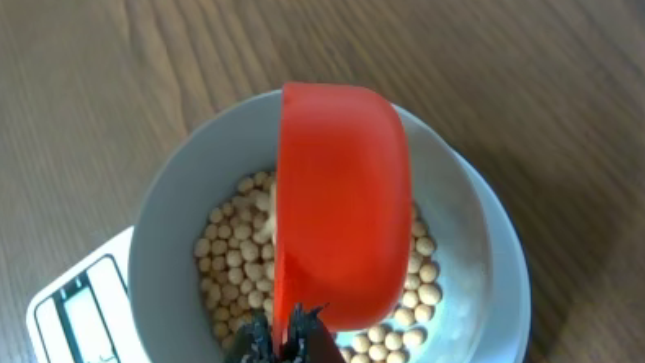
Query: Going by depth from the camera, is pixel x=500, y=264 the nearer one relative to pixel x=500, y=26? Yes or no?
Result: Yes
Query: Where along the depth axis is pixel x=422, y=85, counting from the camera (inches)?
Result: 10.8 in
Query: How much is the distance from pixel x=637, y=44 to pixel x=500, y=26 (inches)?
Result: 2.4 in
Query: Give the depth of pixel x=149, y=200 relative to the camera. Use inches.
Result: 7.4 in
Query: Give the depth of pixel x=368, y=254 relative to the camera. Use inches.
Result: 4.6 in
